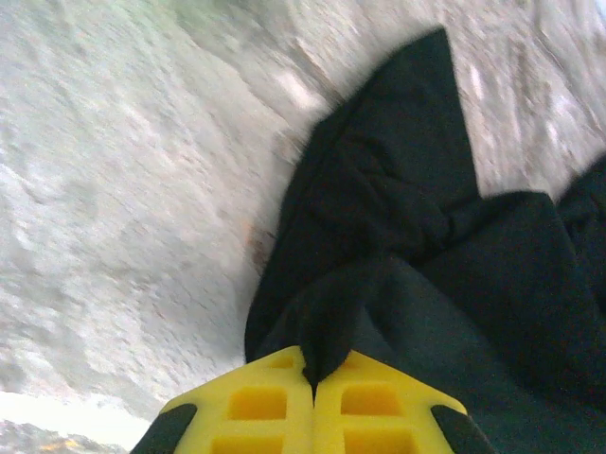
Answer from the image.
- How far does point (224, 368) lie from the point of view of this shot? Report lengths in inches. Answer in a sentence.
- From where the picture was taken, point (224, 368) is about 8.7 inches away.
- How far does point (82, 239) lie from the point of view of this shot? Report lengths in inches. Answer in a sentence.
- From where the picture was taken, point (82, 239) is about 7.0 inches away.
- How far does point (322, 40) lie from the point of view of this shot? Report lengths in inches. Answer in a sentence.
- From where the picture was taken, point (322, 40) is about 9.7 inches away.
